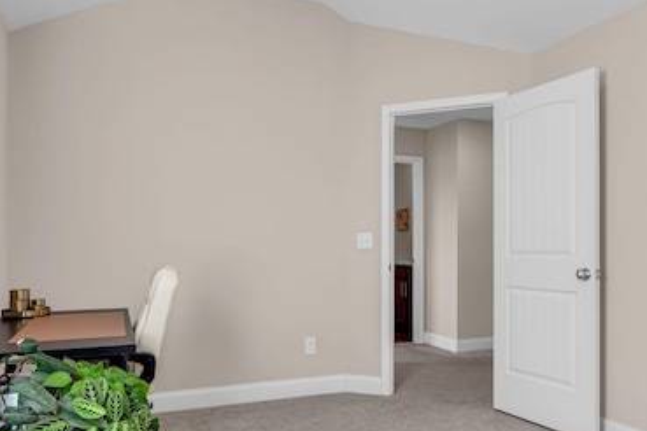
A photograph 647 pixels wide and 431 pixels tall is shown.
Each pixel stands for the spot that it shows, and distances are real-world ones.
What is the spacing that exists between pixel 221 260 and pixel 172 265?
305 millimetres

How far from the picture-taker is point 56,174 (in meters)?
3.58

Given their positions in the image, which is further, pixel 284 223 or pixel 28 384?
pixel 284 223

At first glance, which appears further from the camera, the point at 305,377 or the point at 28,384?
the point at 305,377

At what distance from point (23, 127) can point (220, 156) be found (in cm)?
111

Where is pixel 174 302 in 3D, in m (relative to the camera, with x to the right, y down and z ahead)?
(-0.92, 0.54, 3.74)

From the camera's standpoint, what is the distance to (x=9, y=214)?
3.48 metres

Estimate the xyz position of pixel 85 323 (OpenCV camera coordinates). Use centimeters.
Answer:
(-103, 47, 264)

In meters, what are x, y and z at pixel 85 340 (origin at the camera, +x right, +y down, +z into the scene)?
(-0.83, 0.44, 2.12)

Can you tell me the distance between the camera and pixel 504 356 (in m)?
3.55

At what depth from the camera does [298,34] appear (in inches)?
164

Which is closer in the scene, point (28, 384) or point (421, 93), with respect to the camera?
point (28, 384)

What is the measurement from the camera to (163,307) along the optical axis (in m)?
2.67

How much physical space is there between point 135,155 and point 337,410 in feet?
6.52

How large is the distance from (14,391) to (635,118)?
2914 millimetres

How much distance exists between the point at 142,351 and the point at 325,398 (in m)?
1.59

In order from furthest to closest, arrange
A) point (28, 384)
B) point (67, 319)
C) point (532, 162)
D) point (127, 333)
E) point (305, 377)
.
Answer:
1. point (305, 377)
2. point (532, 162)
3. point (67, 319)
4. point (127, 333)
5. point (28, 384)

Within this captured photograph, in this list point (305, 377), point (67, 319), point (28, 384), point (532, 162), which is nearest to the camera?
point (28, 384)

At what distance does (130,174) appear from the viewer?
372 cm

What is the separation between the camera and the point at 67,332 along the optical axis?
7.73 ft

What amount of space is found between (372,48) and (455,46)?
567 millimetres

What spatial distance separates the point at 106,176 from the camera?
12.0ft

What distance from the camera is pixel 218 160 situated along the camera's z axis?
3920 mm
